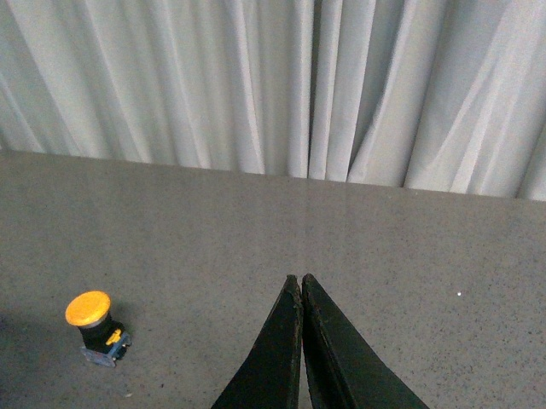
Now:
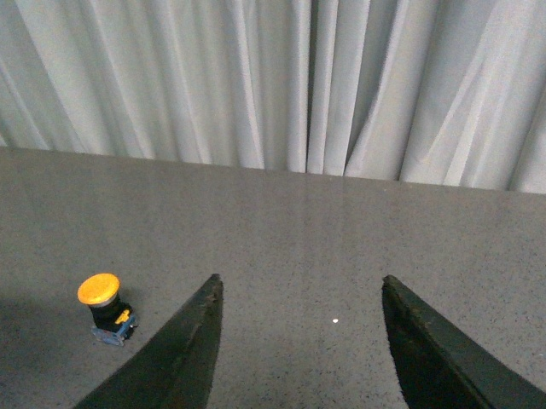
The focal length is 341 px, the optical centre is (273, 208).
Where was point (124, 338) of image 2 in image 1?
[116, 359]
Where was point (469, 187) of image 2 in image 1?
[477, 195]
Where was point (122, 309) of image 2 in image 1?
[113, 329]
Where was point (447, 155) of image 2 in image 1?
[454, 161]
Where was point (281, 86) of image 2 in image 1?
[282, 89]
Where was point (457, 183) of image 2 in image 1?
[464, 190]
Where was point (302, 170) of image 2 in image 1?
[303, 176]
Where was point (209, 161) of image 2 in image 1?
[208, 165]
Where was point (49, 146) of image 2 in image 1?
[43, 149]
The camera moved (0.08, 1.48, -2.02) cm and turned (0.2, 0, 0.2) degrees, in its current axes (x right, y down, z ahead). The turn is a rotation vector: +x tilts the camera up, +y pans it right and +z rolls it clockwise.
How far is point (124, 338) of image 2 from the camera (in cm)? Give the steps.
In image 1: (116, 359)
Lens distortion: small
Without the rotation = (116, 359) rotated by (-0.2, 0, -0.2) degrees = (116, 361)
Shift in y = 361 - 338 = 23 px
Pixels from centre = 361 - 208 = 153 px
Depth = (focal length · move down - pixels from centre · move ahead) / shift = (341 · 1.48 - 153 · (-2.02)) / 23 = (504.68 - (-309.06)) / 23 = 813.74 / 23 = 35.4 cm
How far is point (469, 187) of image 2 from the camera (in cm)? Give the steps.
In image 1: (477, 195)
Lens distortion: small
Without the rotation = (477, 195) rotated by (-0.2, 0, -0.2) degrees = (477, 195)
Shift in x = 477 - 469 = 8 px, too small to triangulate
Depth ≈ 60.2 cm
